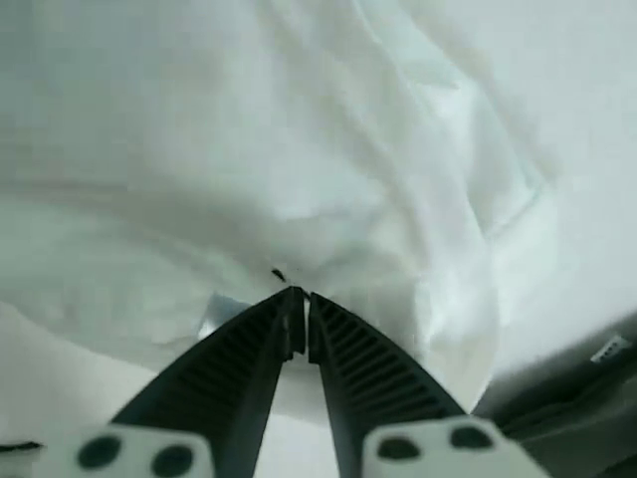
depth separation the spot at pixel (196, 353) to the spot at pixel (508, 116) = 2.6 centimetres
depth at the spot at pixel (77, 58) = 13.0 centimetres
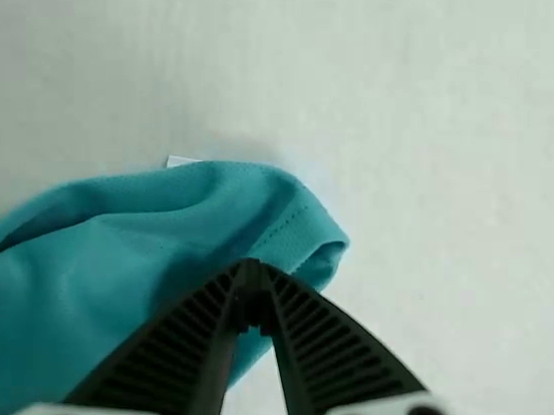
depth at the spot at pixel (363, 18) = 13.9 centimetres
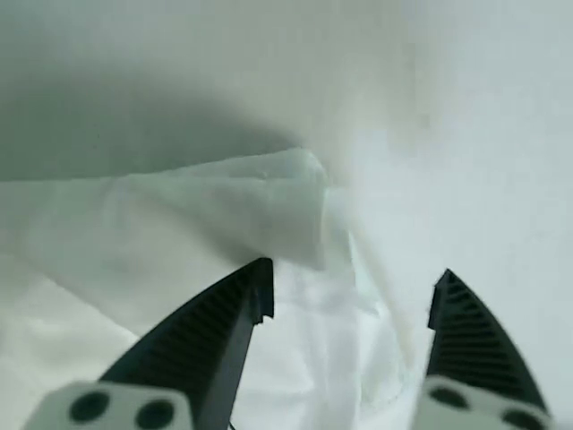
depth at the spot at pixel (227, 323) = 10.2 centimetres
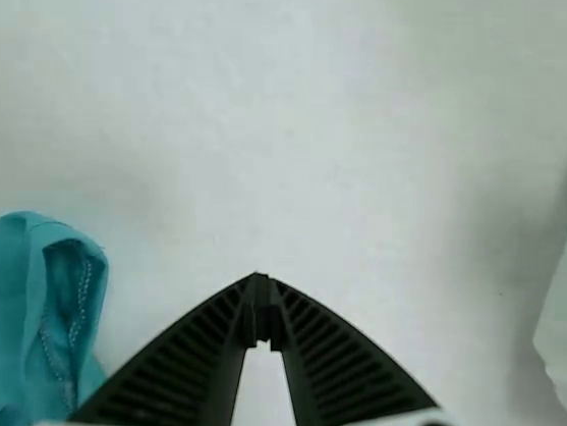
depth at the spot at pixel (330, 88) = 16.7 centimetres
